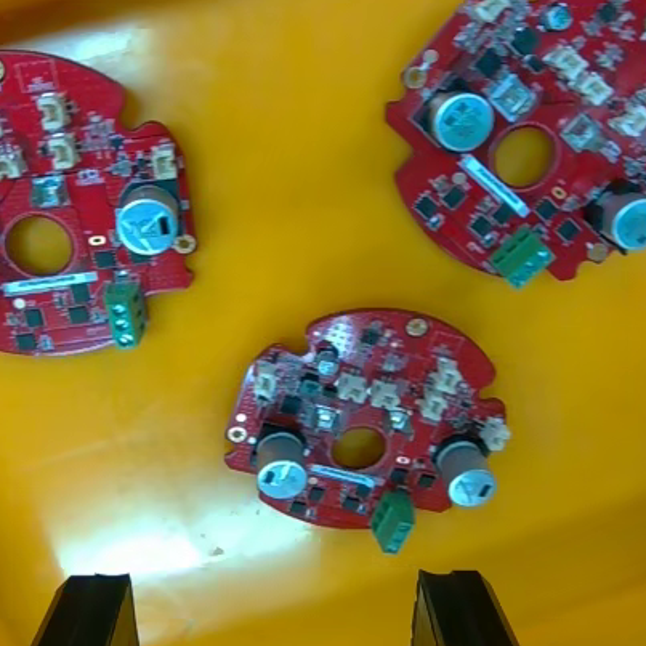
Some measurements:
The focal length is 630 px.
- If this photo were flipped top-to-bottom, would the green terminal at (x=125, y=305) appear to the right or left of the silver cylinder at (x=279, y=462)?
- Left
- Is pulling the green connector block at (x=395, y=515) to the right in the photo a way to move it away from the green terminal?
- Yes
